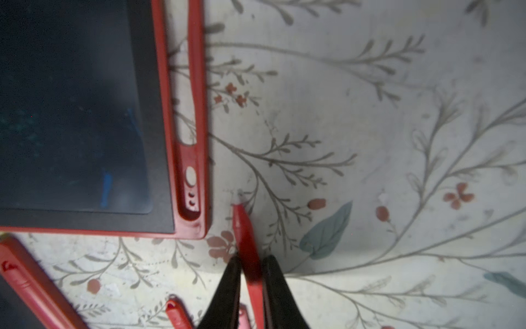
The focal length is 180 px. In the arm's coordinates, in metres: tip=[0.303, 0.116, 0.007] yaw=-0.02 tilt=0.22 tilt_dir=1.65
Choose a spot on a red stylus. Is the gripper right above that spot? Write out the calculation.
Red stylus: at (243, 231)
Going straight down, the gripper lands at: (256, 266)
Gap right in the picture ≈ -0.005 m
Gap up in the picture ≈ 0.021 m
Picture right, in the arm's axes = (cos(yaw), sin(yaw)) = (cos(-0.02), sin(-0.02)) = (1.000, -0.020)
Picture up, in the arm's axes = (-sin(yaw), cos(yaw)) = (0.020, 1.000)
Move = gap right · picture right + gap up · picture up = -0.005 · (1.000, -0.020) + 0.021 · (0.020, 1.000) = (-0.005, 0.021) m
Target = tip + move = (0.303, 0.116) + (-0.005, 0.021) = (0.298, 0.137) m
Distance to move = √((-0.005)² + 0.021²) = 0.022 m
Lined up (within 0.02 m)? 0.022 ≥ 0.02, so no
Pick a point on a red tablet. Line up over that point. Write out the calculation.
Red tablet: at (96, 160)
Going straight down, the gripper lands at: (256, 266)
Gap right in the picture ≈ -0.069 m
Gap up in the picture ≈ 0.053 m
Picture right, in the arm's axes = (cos(yaw), sin(yaw)) = (cos(-0.02), sin(-0.02)) = (1.000, -0.020)
Picture up, in the arm's axes = (-sin(yaw), cos(yaw)) = (0.020, 1.000)
Move = gap right · picture right + gap up · picture up = -0.069 · (1.000, -0.020) + 0.053 · (0.020, 1.000) = (-0.068, 0.054) m
Target = tip + move = (0.303, 0.116) + (-0.068, 0.054) = (0.235, 0.170) m
Distance to move = √((-0.068)² + 0.054²) = 0.087 m
Lined up to begin with (within 0.02 m)? 0.087 ≥ 0.02, so no
